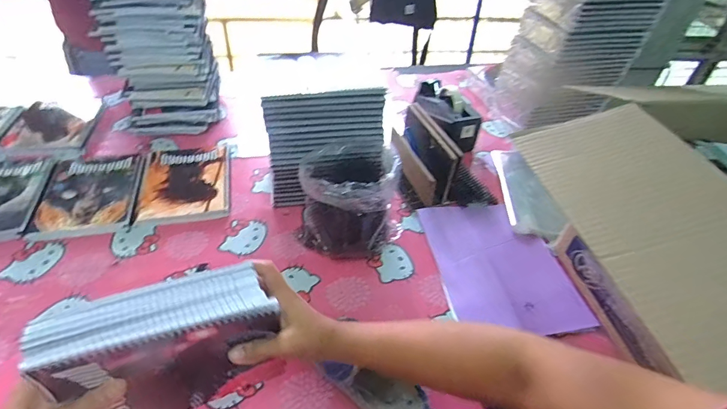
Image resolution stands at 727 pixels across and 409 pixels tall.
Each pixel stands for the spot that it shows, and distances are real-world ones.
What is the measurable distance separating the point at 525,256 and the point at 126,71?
0.85 m

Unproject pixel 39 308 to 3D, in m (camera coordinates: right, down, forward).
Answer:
(-0.469, 0.150, 0.594)

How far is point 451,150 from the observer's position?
738 millimetres

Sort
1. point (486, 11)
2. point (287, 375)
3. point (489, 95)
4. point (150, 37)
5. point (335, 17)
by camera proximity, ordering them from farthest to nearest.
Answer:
point (486, 11)
point (335, 17)
point (489, 95)
point (150, 37)
point (287, 375)

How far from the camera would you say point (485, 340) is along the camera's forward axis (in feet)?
1.16

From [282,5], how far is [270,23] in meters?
0.09

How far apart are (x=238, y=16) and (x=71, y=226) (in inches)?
48.87

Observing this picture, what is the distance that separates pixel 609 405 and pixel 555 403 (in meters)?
0.04

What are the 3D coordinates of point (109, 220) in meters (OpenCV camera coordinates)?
(-0.437, 0.027, 0.703)

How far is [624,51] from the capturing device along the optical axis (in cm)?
76.6

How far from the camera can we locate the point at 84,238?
0.68 metres

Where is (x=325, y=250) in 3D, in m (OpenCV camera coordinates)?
(-0.061, 0.076, 0.665)

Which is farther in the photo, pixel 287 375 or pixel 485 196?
pixel 485 196

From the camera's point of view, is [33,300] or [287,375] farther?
[33,300]

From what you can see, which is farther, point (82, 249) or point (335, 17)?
point (335, 17)

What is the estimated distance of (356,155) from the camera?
70.1 centimetres

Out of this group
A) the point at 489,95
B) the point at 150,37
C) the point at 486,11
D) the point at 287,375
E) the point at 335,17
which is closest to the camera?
the point at 287,375

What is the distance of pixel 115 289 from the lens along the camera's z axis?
62.5 cm

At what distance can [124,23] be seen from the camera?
76.5 centimetres

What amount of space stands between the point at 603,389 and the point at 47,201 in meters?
0.85

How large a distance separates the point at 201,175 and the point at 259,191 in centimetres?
11.7

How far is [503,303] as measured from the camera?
2.052 ft

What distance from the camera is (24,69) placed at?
163.9cm
